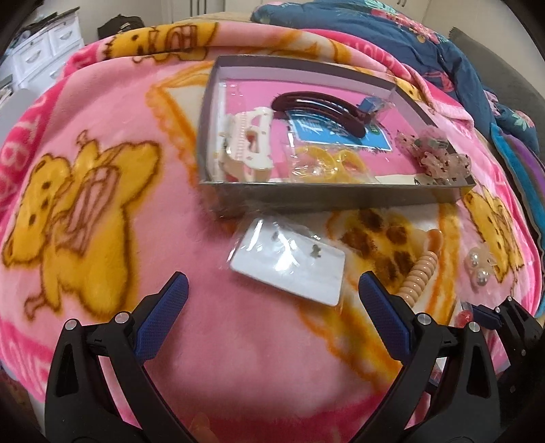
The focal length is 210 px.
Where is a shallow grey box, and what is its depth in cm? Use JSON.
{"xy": [230, 199], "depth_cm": 12.1}
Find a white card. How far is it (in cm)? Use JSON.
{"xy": [288, 260], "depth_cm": 11.8}
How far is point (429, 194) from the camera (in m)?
0.155
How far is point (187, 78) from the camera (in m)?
0.232
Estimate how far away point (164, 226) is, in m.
0.132
